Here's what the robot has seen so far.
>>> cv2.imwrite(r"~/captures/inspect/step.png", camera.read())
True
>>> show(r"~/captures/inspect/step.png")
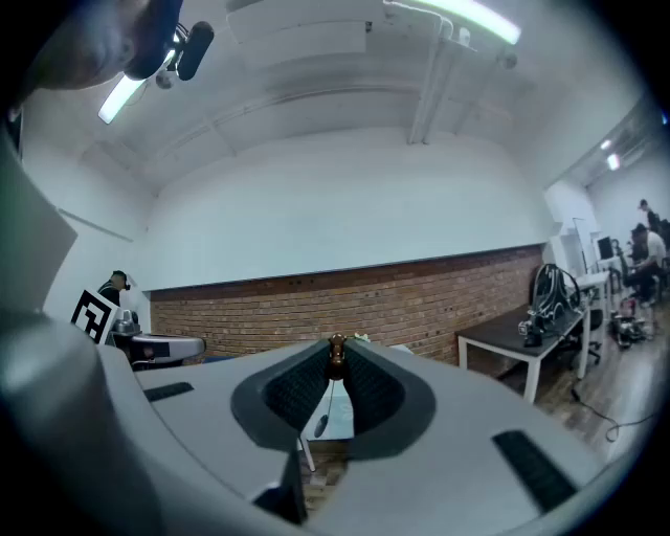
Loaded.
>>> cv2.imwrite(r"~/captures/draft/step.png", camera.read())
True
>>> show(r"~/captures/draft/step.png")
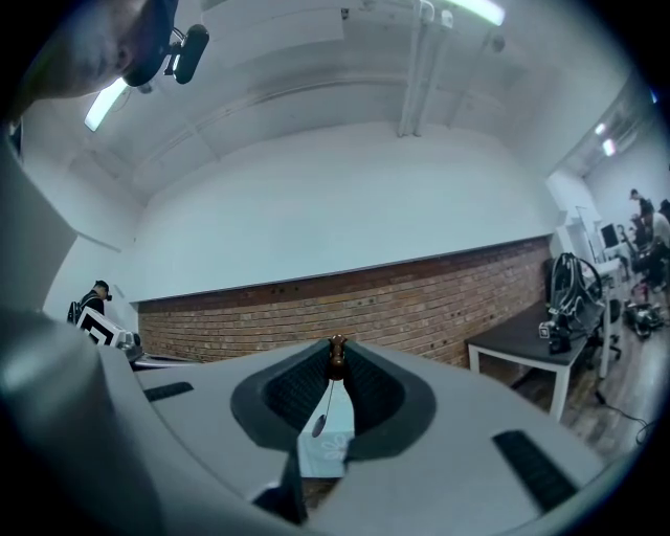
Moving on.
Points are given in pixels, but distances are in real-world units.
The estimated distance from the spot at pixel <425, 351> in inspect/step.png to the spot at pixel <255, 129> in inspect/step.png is 2.83 meters.
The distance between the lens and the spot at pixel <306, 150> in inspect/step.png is 1.47 meters.
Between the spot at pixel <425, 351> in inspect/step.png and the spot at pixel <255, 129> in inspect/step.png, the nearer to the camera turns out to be the spot at pixel <425, 351> in inspect/step.png.
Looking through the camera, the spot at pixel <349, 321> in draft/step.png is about 1.06 meters away.
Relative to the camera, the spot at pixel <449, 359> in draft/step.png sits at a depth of 0.91 meters.
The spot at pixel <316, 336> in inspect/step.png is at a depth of 1.23 meters.
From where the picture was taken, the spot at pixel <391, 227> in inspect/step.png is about 1.22 meters away.
